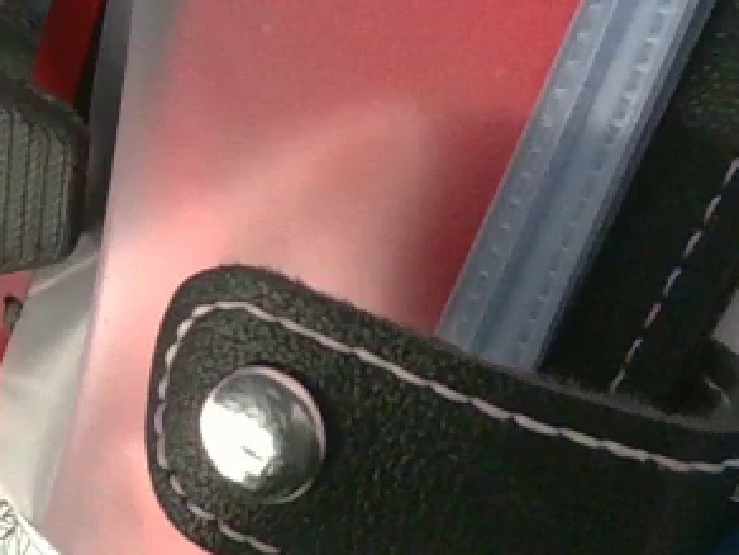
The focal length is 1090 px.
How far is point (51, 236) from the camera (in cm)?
11.0
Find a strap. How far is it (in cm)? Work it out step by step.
Location: (499, 520)
Endpoints: (149, 437), (715, 536)
Size in the image = √((715 − 149)² + (536 − 437)²) = 575 px
True size ≈ 4.0 cm
Depth = focal length × true size / size in the image = 1090 × 4.0 / 575 = 7.6 cm
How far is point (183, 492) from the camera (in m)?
0.082
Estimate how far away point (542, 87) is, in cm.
8.0
